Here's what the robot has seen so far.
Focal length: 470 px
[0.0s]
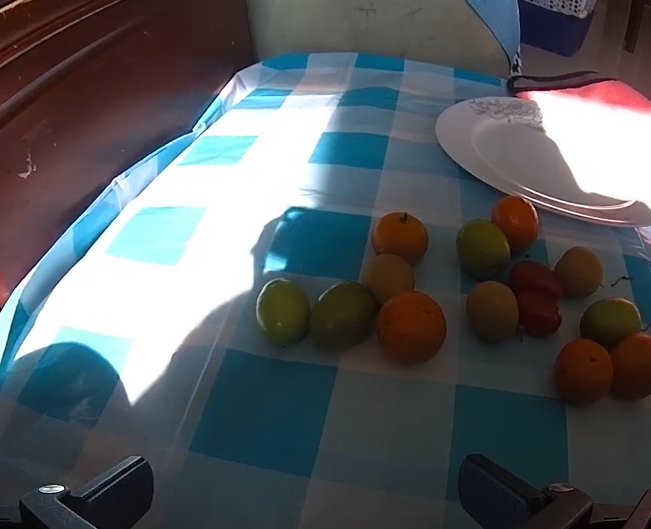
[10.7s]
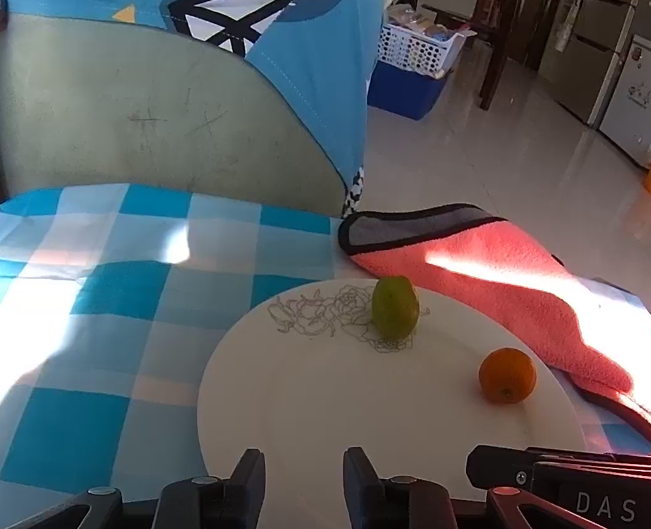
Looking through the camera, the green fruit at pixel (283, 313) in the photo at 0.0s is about 22 centimetres away.
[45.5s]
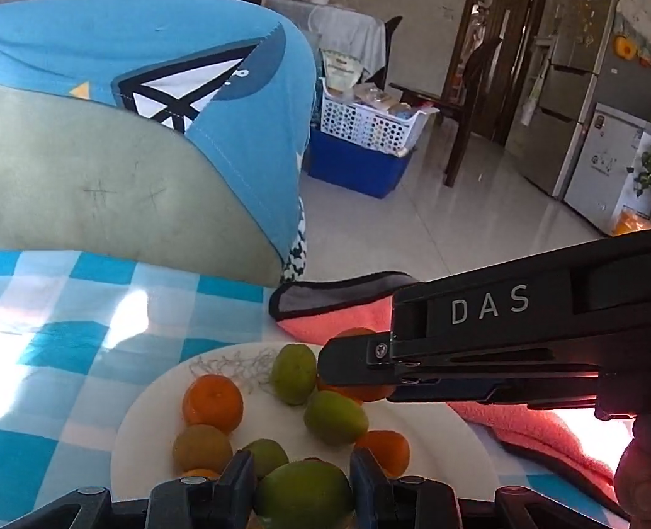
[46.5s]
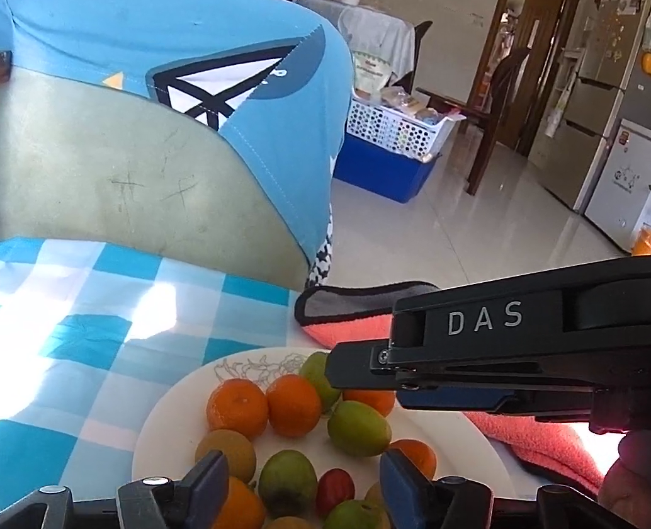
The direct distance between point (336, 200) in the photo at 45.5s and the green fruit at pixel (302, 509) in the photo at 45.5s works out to 159 centimetres.
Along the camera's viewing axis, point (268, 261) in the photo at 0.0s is 27 centimetres out.
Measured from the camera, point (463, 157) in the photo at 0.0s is 32 centimetres away.
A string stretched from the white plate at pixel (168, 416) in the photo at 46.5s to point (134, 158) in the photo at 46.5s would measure 22 centimetres.
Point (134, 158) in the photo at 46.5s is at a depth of 36 centimetres.
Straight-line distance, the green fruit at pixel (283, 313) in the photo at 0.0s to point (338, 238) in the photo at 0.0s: 8 centimetres.
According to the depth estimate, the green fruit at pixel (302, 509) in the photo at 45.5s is 12 centimetres from the camera.
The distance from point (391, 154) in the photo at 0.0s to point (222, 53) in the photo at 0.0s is 24 centimetres.
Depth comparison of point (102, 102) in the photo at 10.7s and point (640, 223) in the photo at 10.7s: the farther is point (640, 223) in the photo at 10.7s.
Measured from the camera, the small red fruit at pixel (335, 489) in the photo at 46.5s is 20 centimetres away.
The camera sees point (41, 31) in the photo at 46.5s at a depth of 30 centimetres.
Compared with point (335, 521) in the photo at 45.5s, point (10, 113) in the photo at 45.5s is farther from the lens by 20 centimetres.
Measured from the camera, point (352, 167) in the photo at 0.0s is 34 centimetres away.
